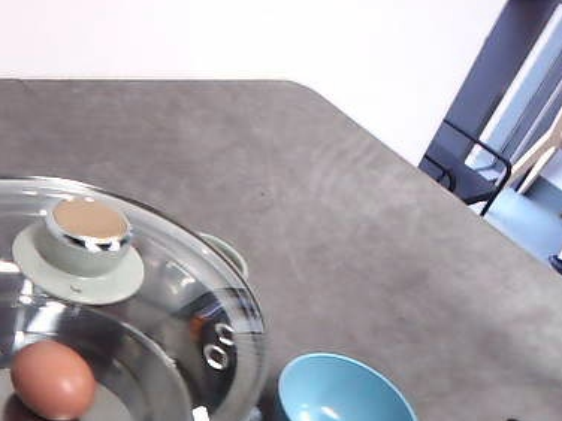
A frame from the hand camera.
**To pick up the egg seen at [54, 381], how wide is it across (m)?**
0.059 m

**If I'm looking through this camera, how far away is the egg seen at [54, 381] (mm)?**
447 mm

